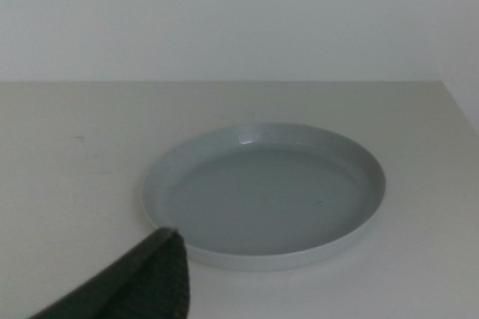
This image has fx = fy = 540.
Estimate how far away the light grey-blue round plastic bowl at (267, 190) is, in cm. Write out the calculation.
True size ≈ 18.2 cm
Edge pixels: (143, 197), (382, 197)
Apparent size = 382 - 143 = 239 px
Depth = focal length * true size / apparent size = 540 * 18.2 / 239 = 41.1 cm
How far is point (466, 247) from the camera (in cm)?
38.0
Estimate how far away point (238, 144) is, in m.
0.49
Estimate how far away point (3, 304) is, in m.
0.33
